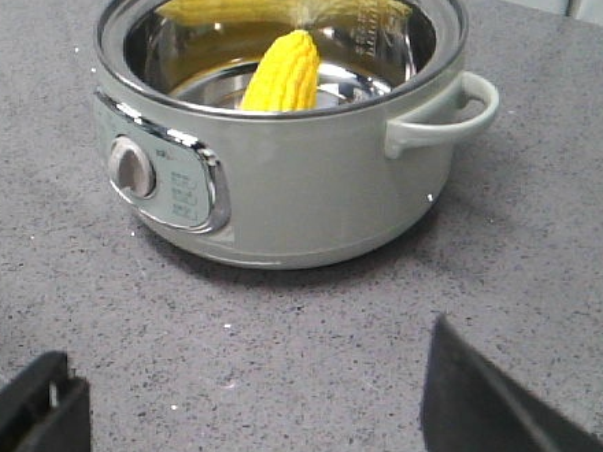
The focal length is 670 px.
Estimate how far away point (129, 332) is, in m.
0.420
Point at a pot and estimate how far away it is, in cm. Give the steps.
Position in the image: (307, 188)
Opposite edges: (96, 110), (498, 102)
Apparent size = sqrt((498 - 96)^2 + (110 - 102)^2) = 402 px
Real size ≈ 23.5 cm
Distance from the camera = focal length * real size / apparent size = 670 * 23.5 / 402 = 39.2 cm
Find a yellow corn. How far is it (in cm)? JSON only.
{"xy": [284, 82], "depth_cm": 46.1}
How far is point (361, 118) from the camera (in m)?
0.357
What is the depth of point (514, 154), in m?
0.536
